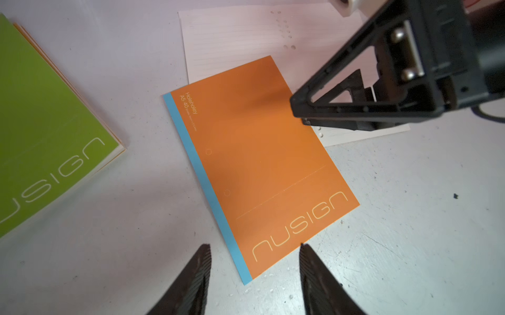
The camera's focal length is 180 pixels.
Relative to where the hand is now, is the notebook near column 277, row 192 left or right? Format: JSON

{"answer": "right"}

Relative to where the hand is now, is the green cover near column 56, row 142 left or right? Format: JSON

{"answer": "left"}

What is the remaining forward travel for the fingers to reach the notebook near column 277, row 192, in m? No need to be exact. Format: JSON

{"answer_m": 0.10}

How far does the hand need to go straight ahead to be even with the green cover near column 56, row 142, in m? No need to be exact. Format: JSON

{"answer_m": 0.09}

